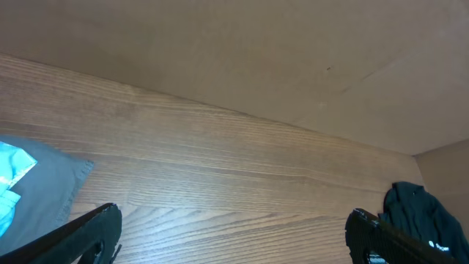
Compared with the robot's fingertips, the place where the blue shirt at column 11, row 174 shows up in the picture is higher.
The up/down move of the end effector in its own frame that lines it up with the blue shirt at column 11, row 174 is 11.0 centimeters down.
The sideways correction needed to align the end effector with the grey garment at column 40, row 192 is 26.2 centimeters left.
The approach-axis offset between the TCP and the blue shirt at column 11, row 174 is 17.7 centimeters.
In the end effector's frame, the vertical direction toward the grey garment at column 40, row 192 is down.
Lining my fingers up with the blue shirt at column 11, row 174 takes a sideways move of 28.8 centimeters left.
